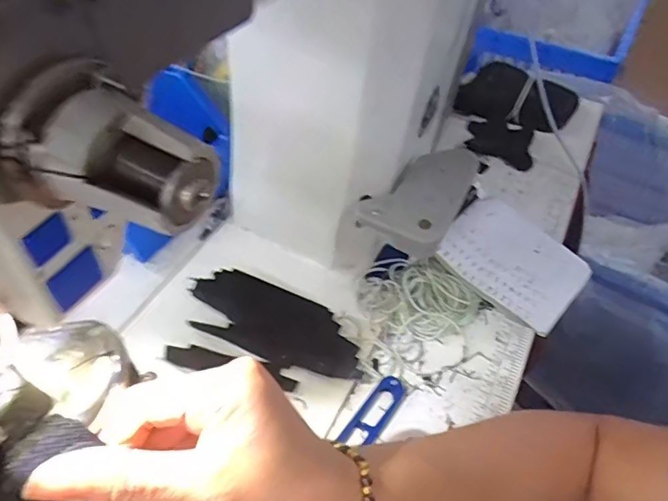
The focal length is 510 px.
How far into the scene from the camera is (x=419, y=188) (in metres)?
0.397

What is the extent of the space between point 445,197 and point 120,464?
0.957ft

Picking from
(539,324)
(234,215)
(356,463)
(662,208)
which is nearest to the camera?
(356,463)

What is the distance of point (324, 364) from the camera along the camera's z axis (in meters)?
0.397

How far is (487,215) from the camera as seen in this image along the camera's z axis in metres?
0.493

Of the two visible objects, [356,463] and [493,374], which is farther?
[493,374]

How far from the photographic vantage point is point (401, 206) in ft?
1.267

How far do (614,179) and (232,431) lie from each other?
3.177 ft

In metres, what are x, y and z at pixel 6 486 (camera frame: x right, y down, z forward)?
(-0.110, 0.080, 0.179)

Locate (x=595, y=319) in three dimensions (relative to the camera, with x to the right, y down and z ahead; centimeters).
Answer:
(36.0, 9.5, 68.2)

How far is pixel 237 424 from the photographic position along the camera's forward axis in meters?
0.202

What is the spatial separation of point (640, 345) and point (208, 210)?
58.2cm

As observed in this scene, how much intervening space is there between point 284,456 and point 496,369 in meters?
0.251

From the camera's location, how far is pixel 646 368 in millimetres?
669

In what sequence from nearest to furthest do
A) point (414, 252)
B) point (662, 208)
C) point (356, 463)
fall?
point (356, 463)
point (414, 252)
point (662, 208)

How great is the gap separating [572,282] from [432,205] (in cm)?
16.9

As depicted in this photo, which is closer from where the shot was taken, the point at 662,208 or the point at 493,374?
the point at 493,374

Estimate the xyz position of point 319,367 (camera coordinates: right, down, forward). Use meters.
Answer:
(-0.011, 0.091, 0.397)

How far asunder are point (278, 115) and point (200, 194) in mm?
137

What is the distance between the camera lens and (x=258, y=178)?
0.428m

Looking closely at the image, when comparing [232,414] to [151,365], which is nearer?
[232,414]

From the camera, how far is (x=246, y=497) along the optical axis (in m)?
0.194

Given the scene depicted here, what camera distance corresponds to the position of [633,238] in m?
0.960
